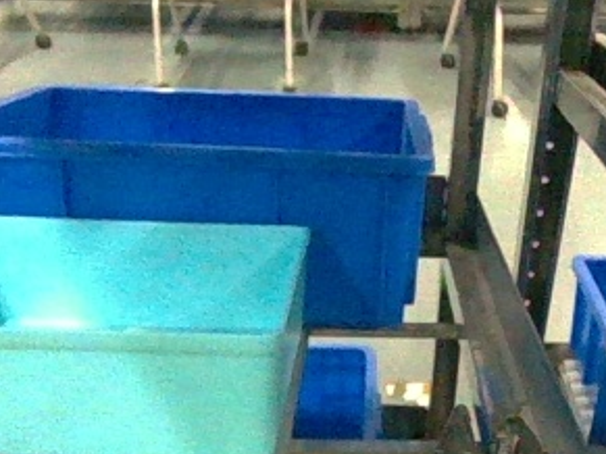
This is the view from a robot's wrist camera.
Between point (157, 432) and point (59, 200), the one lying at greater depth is point (59, 200).
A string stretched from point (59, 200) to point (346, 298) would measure 0.285 m.
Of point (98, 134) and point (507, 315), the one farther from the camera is point (98, 134).
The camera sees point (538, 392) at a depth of 0.629 m.
